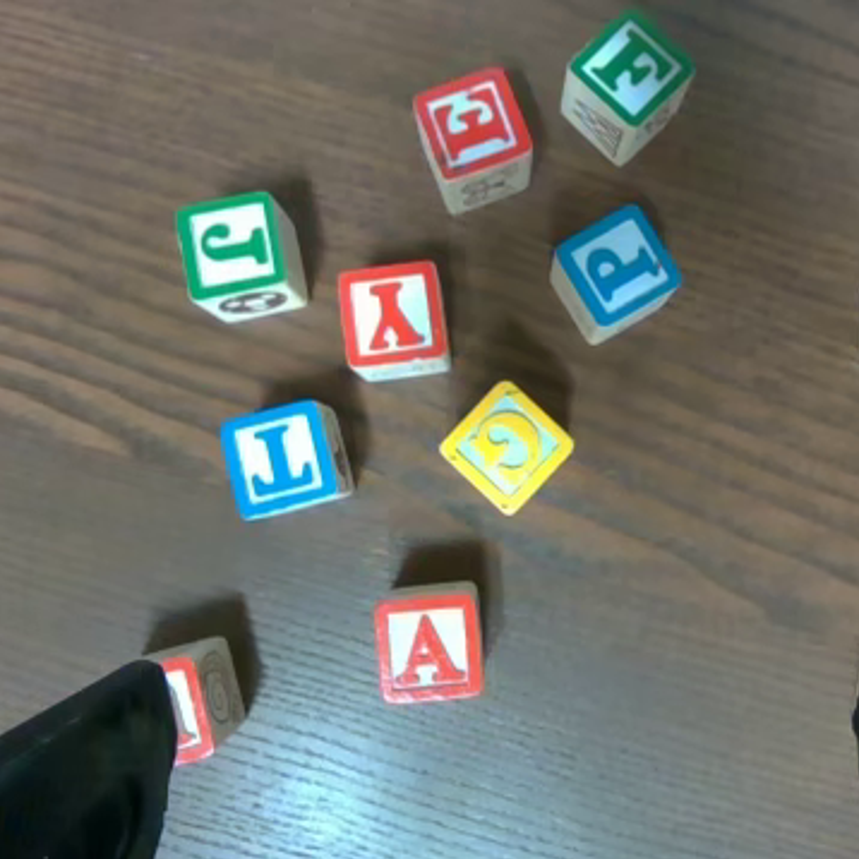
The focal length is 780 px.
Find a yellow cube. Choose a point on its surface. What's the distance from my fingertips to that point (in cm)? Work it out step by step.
Where the fingertips would meet: pixel (501, 709), depth ≈ 9.5 cm
Yellow cube: pixel (505, 449), depth ≈ 23.4 cm
Ahead = object depth - fingertip depth = 23.4 - 9.5 = 13.9 cm
Right of the fingertips ≈ 0.0 cm
Down from the fingertips ≈ -2.9 cm
Straight-line distance = sqrt(ahead^2 + right^2 + down^2) = sqrt(13.9^2 + 0.0^2 + (-2.9)^2) = 14.2 cm
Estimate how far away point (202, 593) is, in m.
0.259
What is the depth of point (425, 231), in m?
0.269
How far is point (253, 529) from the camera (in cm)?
26.1
